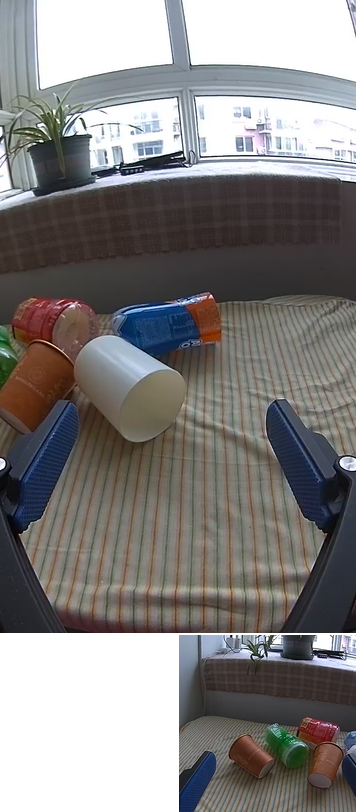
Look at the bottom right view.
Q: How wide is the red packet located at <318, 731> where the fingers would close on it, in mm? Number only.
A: 99
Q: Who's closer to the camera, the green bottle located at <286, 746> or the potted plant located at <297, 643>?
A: green bottle
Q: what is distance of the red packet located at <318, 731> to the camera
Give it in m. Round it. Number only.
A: 0.37
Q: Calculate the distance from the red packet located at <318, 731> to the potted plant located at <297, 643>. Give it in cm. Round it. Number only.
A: 38
